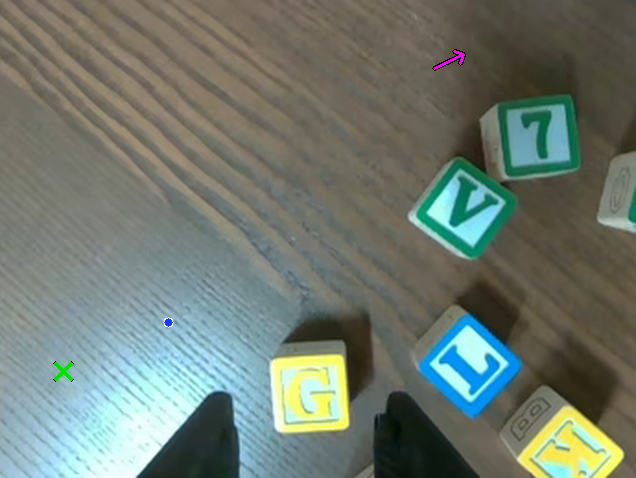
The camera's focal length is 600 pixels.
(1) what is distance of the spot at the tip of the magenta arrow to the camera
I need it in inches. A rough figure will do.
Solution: about 10 inches
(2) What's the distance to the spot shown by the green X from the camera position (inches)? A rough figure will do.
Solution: about 11 inches
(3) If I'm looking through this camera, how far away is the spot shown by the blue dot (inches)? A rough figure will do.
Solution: about 11 inches
